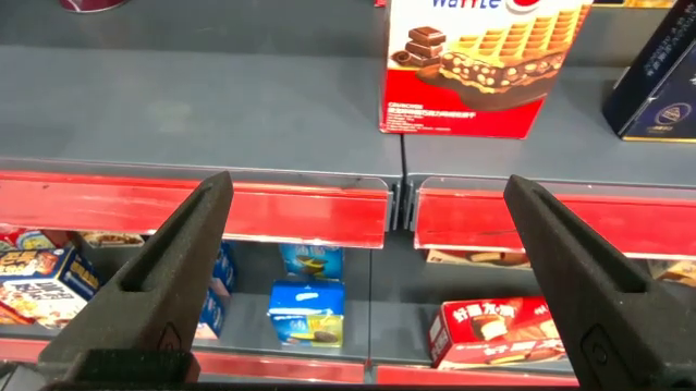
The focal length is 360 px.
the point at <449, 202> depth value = 21.5 cm
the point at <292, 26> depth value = 34.3 cm
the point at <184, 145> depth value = 24.1 cm
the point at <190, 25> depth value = 34.8 cm
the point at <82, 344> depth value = 6.4 cm
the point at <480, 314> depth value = 46.6 cm
